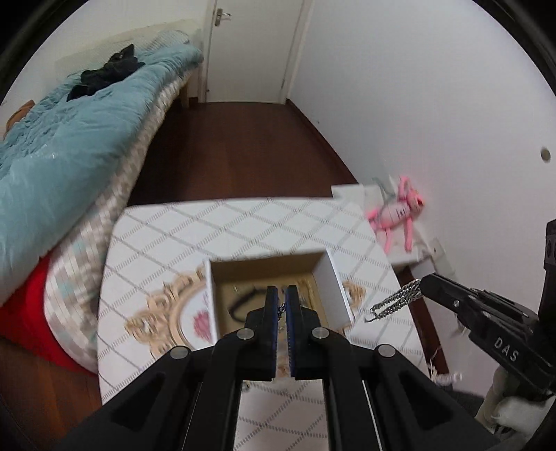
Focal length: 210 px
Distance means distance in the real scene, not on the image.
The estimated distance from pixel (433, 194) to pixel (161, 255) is 36.4 inches.
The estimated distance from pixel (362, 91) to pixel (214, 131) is 41.5 inches.
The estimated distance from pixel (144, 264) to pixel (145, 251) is 1.1 inches.
